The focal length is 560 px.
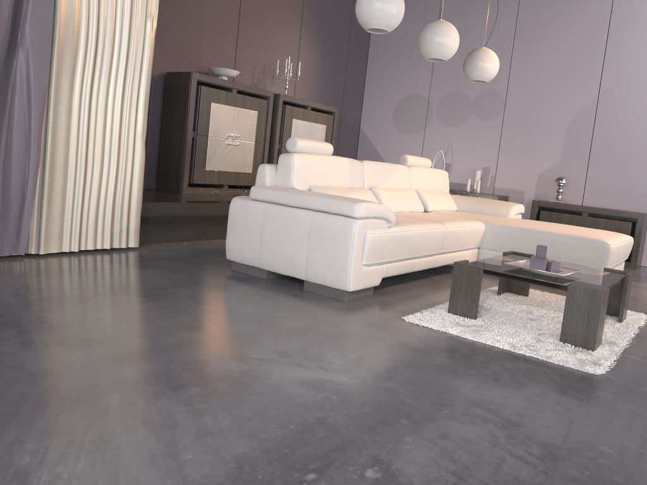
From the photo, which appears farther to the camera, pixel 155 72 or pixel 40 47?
pixel 155 72

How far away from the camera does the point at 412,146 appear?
7347 mm

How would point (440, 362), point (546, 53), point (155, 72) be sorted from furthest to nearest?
point (546, 53), point (155, 72), point (440, 362)

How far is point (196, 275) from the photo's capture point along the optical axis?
319 centimetres

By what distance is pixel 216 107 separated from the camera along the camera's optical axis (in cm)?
513

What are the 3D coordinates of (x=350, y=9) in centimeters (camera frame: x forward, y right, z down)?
(727, 36, -266)

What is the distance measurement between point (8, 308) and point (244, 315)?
3.10 feet

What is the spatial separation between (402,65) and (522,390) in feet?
19.9

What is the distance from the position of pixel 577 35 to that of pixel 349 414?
5.87 metres

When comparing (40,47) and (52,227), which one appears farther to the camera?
(52,227)

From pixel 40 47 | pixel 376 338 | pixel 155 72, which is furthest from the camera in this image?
pixel 155 72

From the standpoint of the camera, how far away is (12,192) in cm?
295

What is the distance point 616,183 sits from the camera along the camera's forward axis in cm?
594

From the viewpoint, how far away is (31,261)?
3079mm

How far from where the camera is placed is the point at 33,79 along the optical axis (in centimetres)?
292

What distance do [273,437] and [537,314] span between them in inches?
82.1

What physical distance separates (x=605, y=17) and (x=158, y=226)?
5.12 metres

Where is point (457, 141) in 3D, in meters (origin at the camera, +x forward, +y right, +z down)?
(6.98, 1.67, -0.92)

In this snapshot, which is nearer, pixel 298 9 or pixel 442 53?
pixel 442 53

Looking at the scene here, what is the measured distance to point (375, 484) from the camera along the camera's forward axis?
127cm

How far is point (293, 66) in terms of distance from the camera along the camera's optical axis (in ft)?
21.4

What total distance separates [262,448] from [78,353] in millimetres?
824

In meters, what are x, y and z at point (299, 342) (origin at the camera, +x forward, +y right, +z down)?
(2.20, -0.09, 0.50)
